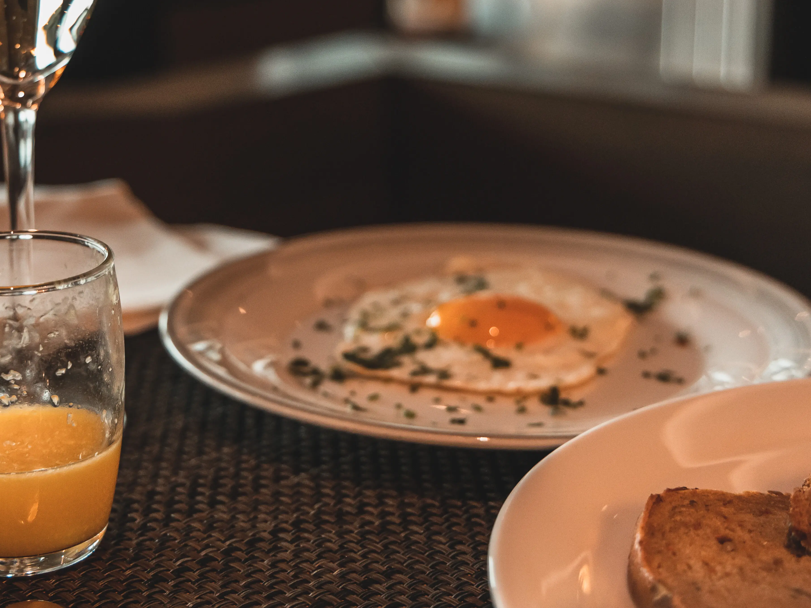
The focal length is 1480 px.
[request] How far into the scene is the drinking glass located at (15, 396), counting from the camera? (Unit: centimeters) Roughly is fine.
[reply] 42cm.
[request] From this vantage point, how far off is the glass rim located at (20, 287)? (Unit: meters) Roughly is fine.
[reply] 0.40m.
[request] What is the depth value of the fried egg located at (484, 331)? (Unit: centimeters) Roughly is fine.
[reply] 61cm.
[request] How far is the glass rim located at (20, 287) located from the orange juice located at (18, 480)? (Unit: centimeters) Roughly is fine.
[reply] 5cm.
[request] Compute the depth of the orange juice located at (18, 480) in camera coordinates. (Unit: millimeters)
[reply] 410mm.
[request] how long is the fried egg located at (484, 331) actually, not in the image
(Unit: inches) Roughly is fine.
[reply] 5in.
